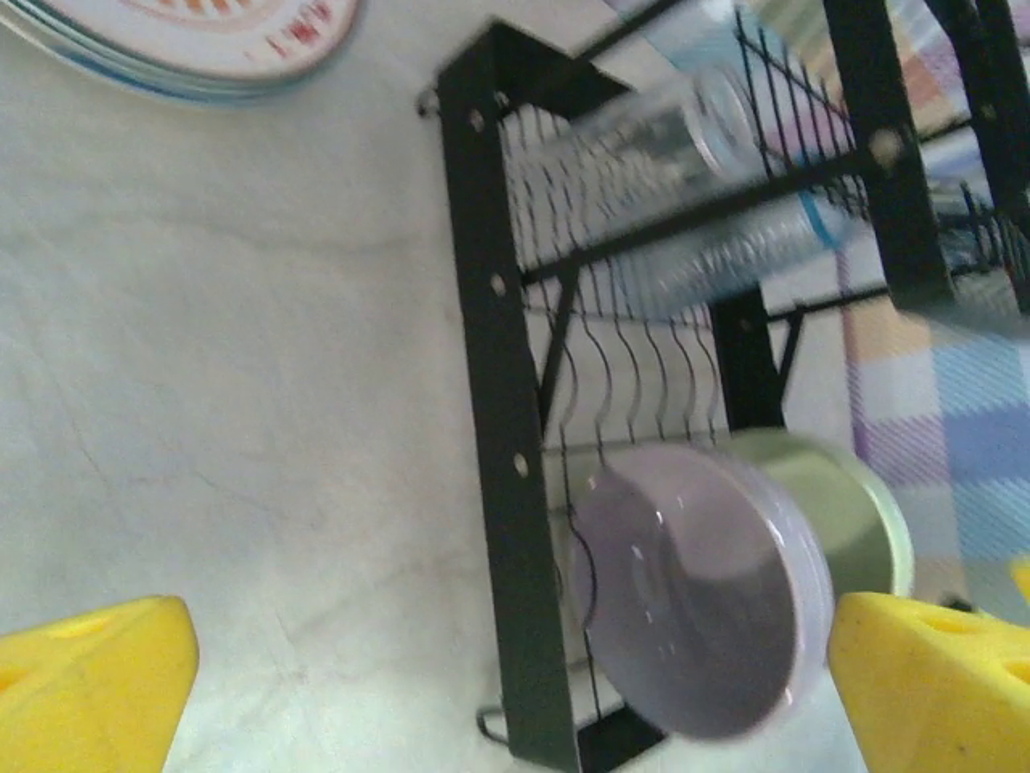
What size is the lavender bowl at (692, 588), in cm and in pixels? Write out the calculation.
Physical size: about 14.6 cm
Edges: (702, 446), (702, 739)
Size in pixels = 739 - 446 = 293 px
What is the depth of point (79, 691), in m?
0.07
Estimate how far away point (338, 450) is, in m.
0.32
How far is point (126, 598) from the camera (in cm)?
24.9
